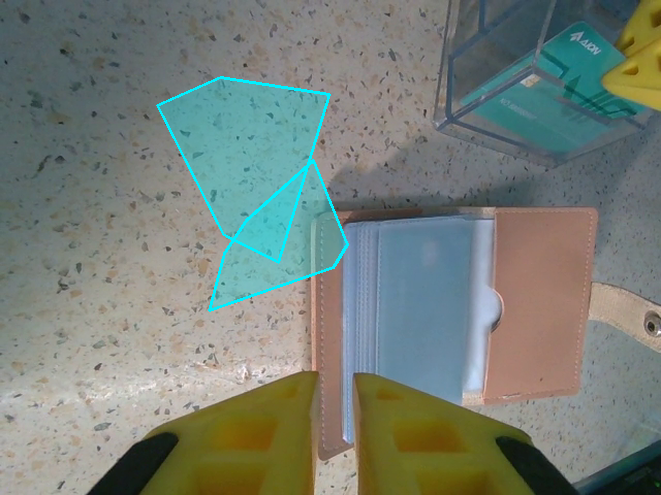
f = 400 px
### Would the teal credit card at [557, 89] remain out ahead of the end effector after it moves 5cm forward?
Yes

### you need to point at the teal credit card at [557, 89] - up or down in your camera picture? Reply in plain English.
Shift up.

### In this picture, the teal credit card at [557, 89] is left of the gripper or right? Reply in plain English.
Right for the teal credit card at [557, 89].

